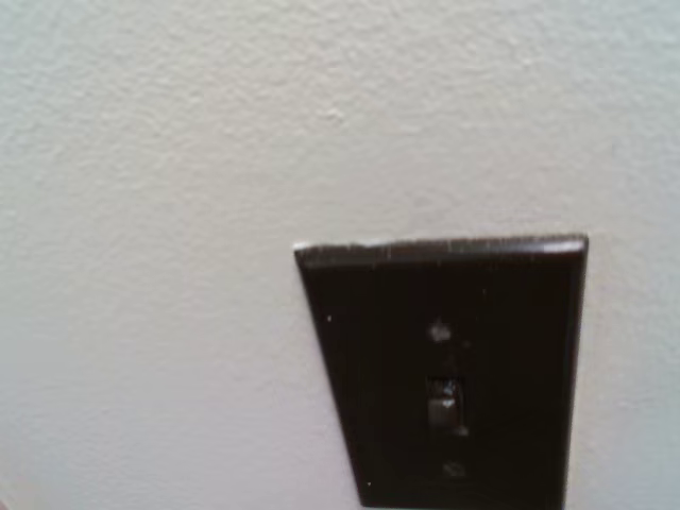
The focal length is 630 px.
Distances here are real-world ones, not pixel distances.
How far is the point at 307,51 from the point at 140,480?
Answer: 18.7 cm
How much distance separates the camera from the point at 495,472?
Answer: 20.0 cm
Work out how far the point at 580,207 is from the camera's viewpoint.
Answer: 14.3 cm
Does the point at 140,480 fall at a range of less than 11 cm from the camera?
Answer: No
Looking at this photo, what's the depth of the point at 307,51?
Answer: 12.9 cm
